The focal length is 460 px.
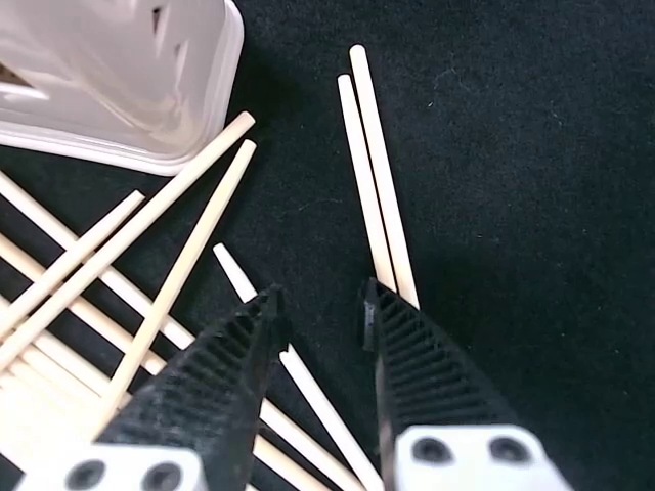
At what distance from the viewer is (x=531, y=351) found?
162 mm

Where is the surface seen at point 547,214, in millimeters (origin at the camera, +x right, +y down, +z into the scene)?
(81, -9, 167)

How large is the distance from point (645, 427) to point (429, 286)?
0.087 metres

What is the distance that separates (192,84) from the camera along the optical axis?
5.46 inches

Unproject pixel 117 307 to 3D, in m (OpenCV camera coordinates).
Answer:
(-0.071, 0.024, 0.162)

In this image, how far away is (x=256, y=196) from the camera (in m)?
0.168

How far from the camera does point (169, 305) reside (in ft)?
0.520

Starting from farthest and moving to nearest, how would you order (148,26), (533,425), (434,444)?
(533,425) > (148,26) > (434,444)

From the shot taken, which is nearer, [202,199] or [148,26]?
[148,26]

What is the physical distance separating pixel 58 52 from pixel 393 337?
0.310ft

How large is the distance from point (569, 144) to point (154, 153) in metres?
0.148

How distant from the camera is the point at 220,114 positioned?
6.51 inches

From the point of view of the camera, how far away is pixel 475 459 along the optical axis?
0.252 feet

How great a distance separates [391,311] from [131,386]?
95 mm

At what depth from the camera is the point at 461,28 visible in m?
0.174

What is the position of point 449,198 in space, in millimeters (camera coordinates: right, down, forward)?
(46, -14, 168)

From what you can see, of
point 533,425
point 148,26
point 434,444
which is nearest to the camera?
point 434,444

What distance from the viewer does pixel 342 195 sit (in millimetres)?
168

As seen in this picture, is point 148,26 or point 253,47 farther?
point 253,47

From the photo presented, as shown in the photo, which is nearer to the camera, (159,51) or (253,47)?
(159,51)

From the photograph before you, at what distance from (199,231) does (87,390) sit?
65mm

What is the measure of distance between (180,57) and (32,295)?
0.098 metres

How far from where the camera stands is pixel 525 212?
0.548ft
